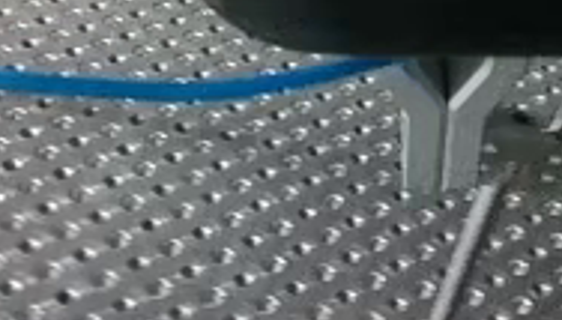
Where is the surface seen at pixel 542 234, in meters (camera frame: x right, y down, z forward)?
(0.114, 0.033, 0.389)

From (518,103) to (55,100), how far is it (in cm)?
22.4

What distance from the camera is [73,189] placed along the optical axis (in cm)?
37.6

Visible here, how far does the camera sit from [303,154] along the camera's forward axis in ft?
1.34

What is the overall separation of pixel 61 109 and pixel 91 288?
0.330 ft

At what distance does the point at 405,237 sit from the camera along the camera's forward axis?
37.8 cm

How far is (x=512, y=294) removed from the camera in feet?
1.19

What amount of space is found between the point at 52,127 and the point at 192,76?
71 mm

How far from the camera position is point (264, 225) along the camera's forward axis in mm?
374

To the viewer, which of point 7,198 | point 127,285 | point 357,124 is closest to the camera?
point 127,285

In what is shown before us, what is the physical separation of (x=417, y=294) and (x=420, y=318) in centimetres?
1.2

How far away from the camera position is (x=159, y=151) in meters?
0.40

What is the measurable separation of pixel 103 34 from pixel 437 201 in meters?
0.18

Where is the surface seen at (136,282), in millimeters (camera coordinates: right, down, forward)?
(-53, 45, 346)

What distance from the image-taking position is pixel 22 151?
1.272 feet

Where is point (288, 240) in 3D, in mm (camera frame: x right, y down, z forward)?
(3, 32, 369)

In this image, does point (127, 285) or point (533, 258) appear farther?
point (533, 258)

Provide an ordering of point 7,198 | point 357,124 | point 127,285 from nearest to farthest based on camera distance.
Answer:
point 127,285 < point 7,198 < point 357,124

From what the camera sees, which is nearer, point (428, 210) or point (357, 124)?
point (428, 210)

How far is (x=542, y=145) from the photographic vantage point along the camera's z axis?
0.24 metres

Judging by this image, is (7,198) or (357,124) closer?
(7,198)

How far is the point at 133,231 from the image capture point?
0.36 metres

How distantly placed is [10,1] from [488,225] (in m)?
0.29
